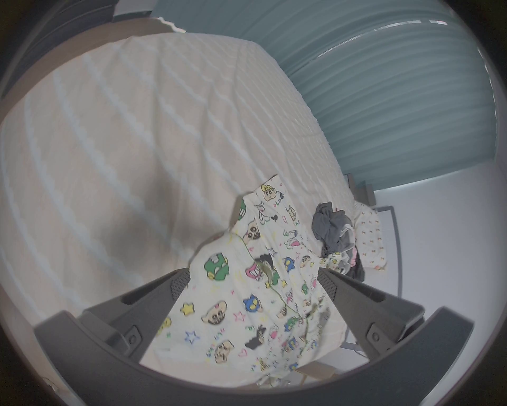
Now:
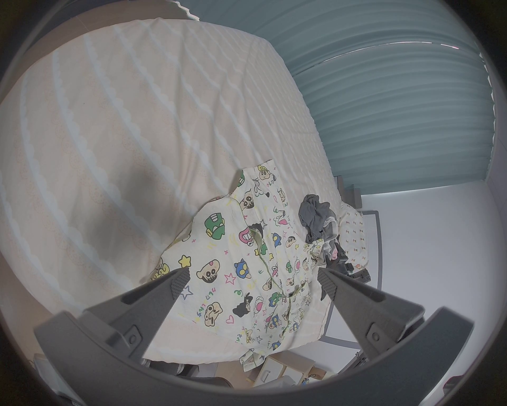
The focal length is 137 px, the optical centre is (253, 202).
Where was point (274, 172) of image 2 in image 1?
[280, 189]
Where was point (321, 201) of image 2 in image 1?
[334, 208]
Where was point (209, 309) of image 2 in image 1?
[219, 348]
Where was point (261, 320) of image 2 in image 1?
[277, 346]
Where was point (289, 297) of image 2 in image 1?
[306, 318]
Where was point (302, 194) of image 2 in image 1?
[313, 205]
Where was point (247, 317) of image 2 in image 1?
[261, 348]
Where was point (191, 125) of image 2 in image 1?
[176, 154]
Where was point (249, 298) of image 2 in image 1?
[263, 329]
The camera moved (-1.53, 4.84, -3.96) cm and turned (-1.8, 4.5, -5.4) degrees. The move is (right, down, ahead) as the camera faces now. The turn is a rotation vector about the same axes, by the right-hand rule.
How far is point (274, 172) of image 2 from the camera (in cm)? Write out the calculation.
Match in image 1: (280, 189)
Lens distortion: small
With the camera's turn undone = (280, 189) rotated by (1.8, -4.5, 5.4) degrees = (270, 187)
Parallax in y = 187 - 172 = 15 px
Pixels from centre = 187 - 202 = -15 px
Depth = (focal length × move down - pixels from centre × move ahead) / parallax = (137 × 4.84 - (-15) × (-3.96)) / 15 = (663.08 - 59.4) / 15 = 603.68 / 15 = 40.2 cm
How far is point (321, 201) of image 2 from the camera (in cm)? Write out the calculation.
Match in image 1: (334, 208)
Lens distortion: too large to triangulate
Depth by eye ≈ 78.7 cm
